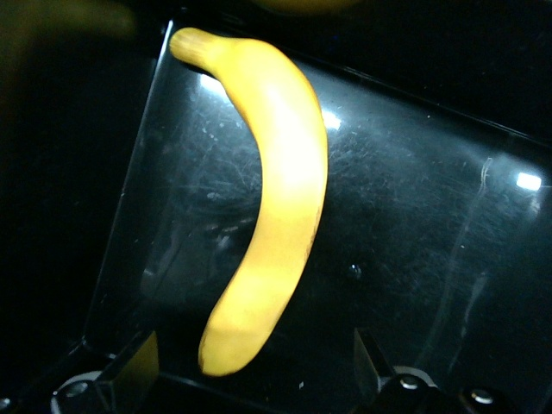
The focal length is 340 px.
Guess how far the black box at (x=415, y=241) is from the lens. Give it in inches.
8.0 inches
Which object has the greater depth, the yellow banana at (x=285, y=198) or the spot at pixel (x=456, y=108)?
the spot at pixel (x=456, y=108)
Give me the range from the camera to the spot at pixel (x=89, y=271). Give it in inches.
7.8 inches
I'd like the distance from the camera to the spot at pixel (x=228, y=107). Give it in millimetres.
192 millimetres
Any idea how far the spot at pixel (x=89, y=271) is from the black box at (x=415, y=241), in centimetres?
19.7 centimetres
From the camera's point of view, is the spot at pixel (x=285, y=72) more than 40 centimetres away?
nope
